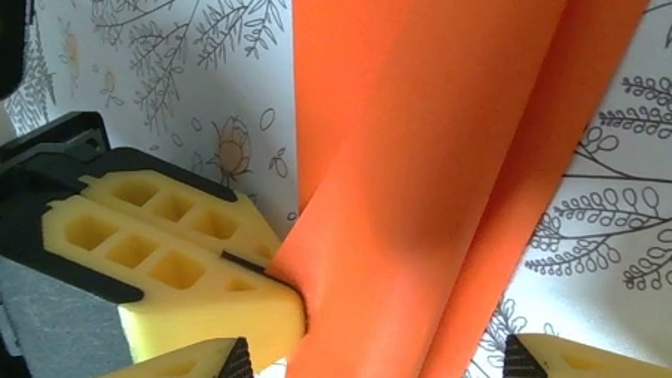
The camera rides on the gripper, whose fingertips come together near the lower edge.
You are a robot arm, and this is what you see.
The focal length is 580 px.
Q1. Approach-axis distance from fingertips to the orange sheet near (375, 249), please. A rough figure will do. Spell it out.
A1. one inch

